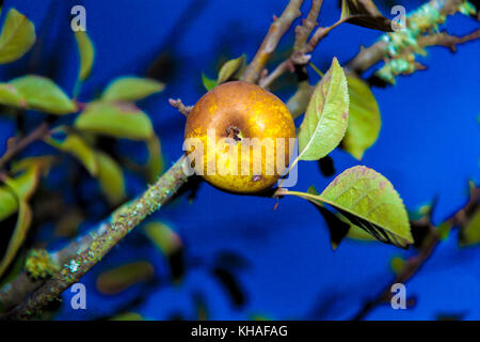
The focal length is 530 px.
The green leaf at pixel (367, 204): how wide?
34 millimeters
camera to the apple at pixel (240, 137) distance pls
326 millimeters
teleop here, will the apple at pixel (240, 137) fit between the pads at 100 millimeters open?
Yes
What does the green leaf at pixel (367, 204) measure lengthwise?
82 millimeters
